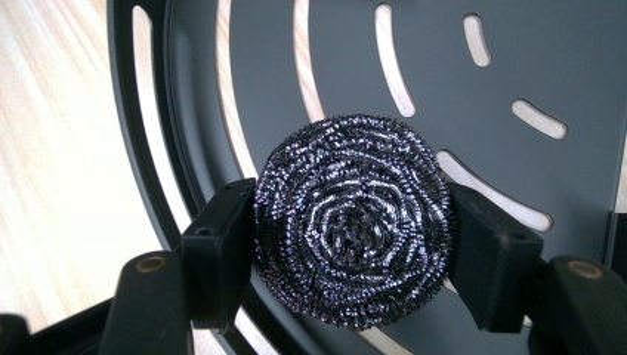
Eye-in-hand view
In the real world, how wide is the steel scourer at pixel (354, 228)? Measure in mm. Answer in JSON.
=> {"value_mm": 44}
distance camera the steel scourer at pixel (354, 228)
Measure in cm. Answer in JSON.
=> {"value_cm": 6.8}
